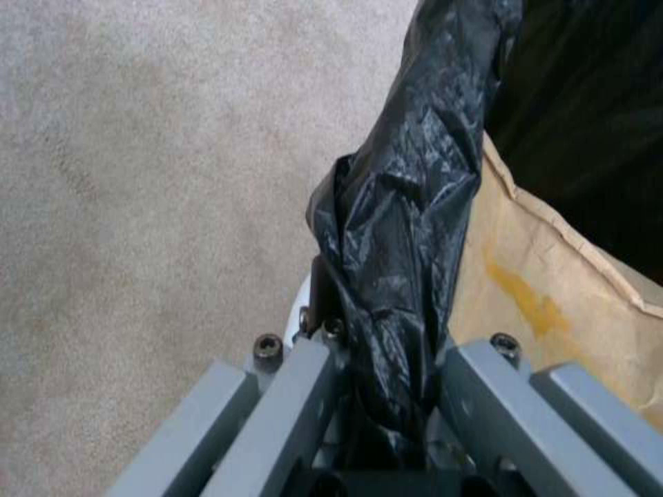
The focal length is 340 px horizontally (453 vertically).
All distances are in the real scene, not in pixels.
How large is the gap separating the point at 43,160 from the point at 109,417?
0.780 feet

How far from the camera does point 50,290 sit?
36.6cm

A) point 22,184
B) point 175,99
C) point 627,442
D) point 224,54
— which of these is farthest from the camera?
point 224,54

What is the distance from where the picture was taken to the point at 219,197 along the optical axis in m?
0.474

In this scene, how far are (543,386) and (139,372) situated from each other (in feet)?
1.372

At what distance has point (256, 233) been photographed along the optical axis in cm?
48.7

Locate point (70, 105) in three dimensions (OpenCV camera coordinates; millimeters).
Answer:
(-326, -131, 417)

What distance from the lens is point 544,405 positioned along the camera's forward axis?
0.231ft

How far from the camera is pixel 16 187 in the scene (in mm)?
373

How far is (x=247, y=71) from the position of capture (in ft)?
1.784

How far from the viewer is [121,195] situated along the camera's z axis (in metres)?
0.419

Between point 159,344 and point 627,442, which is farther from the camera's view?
point 159,344

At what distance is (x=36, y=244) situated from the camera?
370 millimetres

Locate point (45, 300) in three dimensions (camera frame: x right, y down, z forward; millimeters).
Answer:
(-312, 45, 362)

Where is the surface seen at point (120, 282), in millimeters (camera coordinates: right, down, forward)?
(-251, 32, 397)

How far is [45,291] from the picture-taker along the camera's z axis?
1.194 feet

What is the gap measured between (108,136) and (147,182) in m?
0.064

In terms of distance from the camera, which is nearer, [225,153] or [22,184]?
[22,184]

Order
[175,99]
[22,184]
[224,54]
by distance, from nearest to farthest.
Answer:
[22,184] < [175,99] < [224,54]

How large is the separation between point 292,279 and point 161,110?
0.831ft

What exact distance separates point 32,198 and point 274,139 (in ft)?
1.009

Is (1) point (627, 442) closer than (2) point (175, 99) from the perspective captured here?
Yes

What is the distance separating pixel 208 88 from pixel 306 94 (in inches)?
6.47
